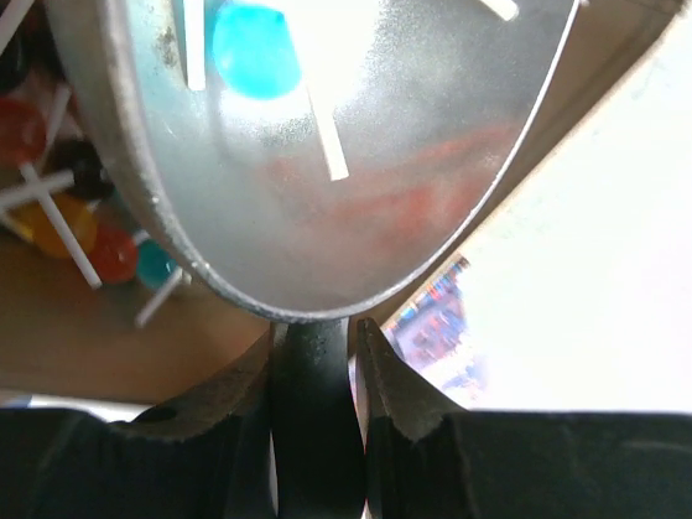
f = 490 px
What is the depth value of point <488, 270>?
Approximately 37.5 cm
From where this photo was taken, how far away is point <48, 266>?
Approximately 12.7 cm
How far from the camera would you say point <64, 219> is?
Approximately 12.3 cm
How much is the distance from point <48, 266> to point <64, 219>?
Approximately 1.4 cm
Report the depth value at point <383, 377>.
Approximately 9.4 cm
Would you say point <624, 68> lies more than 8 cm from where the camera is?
Yes
